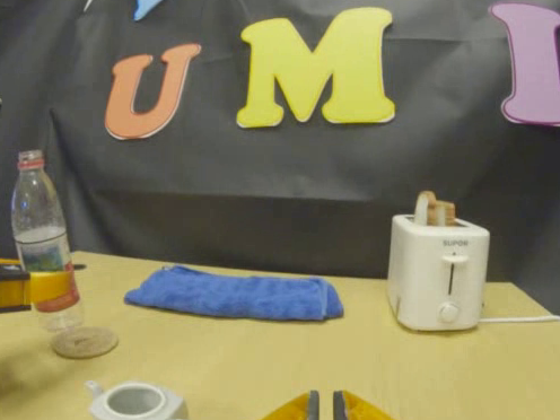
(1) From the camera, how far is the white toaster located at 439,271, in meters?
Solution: 0.467
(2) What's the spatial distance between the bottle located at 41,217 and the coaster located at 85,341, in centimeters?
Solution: 20.4
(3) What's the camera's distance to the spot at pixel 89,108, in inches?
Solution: 47.3
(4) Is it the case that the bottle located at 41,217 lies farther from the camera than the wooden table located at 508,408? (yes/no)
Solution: yes
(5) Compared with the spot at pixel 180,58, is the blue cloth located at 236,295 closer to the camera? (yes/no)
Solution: yes
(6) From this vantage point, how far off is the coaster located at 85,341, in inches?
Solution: 16.5
